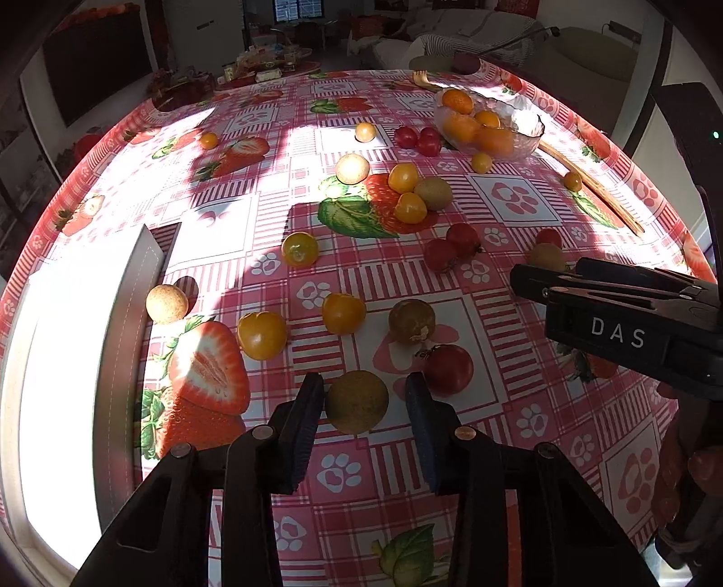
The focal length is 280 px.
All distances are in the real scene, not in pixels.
What's the straight distance from pixel (x=565, y=393) over to pixel (x=293, y=327)? Round it. They're about 15 centimeters apart.
What's the z-distance of the tan round fruit located at (x=357, y=401) from the camera? Round it. Estimated at 11 centimeters.
red tomato visible? yes
